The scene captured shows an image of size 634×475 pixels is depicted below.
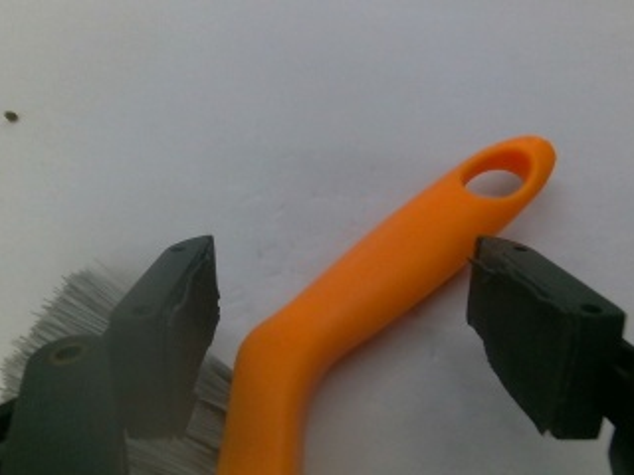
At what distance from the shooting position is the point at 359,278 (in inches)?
3.80

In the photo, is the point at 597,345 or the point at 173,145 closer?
the point at 597,345

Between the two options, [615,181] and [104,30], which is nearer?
[615,181]

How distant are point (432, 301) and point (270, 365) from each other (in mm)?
60

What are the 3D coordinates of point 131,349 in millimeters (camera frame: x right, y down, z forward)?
(-29, 18, 67)

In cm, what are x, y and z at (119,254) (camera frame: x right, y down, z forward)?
(-6.5, 0.6, 14.0)

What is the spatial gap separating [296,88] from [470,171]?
8.8 centimetres

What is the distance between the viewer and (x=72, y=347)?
65 mm

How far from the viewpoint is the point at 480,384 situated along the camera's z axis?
112 mm

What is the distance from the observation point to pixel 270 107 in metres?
0.178

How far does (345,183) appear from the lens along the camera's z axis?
153 mm

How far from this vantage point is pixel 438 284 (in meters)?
0.122

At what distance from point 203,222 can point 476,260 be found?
3.60 inches

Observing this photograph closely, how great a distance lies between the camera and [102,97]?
0.187 m

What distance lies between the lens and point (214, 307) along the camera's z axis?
93 mm

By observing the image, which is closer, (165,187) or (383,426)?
(383,426)

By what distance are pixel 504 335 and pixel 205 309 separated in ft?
0.190

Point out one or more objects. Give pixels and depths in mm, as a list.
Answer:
- orange brush handle (381, 287): 97 mm
